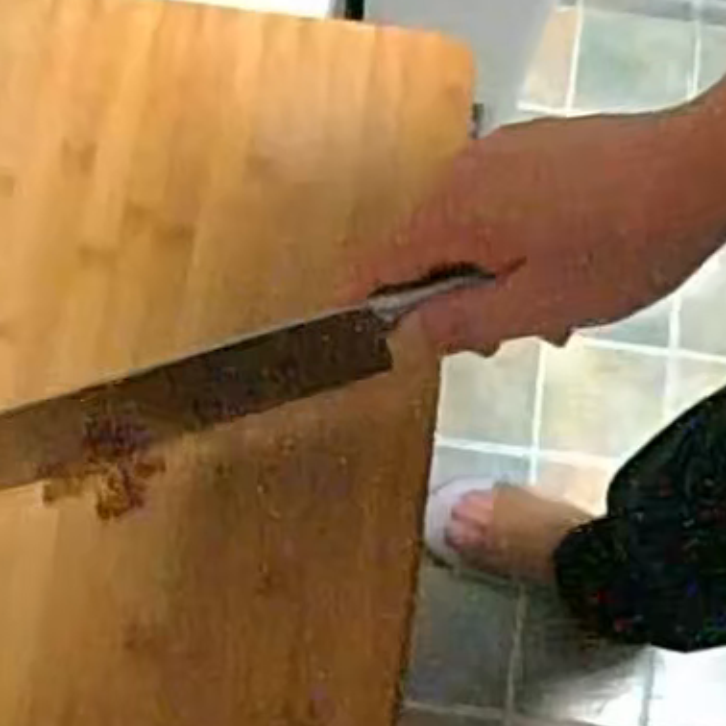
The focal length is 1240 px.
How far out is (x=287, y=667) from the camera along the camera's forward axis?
0.534 m

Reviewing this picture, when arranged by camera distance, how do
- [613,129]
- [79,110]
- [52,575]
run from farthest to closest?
[79,110] → [52,575] → [613,129]

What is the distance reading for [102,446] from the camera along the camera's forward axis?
0.544m

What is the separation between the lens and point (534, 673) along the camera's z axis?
1.354m

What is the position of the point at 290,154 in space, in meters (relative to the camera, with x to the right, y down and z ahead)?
(-0.035, -0.100, 0.609)

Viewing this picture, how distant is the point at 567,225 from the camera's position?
1.546 ft

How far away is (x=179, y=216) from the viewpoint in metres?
0.593

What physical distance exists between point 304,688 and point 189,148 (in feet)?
0.857

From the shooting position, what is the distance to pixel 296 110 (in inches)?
24.33

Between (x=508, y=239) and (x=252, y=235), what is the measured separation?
157 millimetres

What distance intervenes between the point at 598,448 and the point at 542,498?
0.132 metres

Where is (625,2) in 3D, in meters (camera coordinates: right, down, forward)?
(0.333, -0.455, 1.648)

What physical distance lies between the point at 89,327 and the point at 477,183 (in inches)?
7.56

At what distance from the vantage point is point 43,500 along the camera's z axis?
1.773 feet

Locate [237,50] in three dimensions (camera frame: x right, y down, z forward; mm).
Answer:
(-62, -152, 625)

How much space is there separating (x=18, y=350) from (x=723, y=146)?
1.007 ft

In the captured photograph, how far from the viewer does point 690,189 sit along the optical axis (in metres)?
0.463

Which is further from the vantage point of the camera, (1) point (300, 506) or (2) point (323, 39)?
(2) point (323, 39)

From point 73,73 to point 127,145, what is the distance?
0.147 feet

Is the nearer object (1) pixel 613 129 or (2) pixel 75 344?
(1) pixel 613 129

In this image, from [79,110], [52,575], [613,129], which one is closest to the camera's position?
[613,129]

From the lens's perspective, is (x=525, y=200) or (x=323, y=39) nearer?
(x=525, y=200)

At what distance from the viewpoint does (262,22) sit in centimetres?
63.4
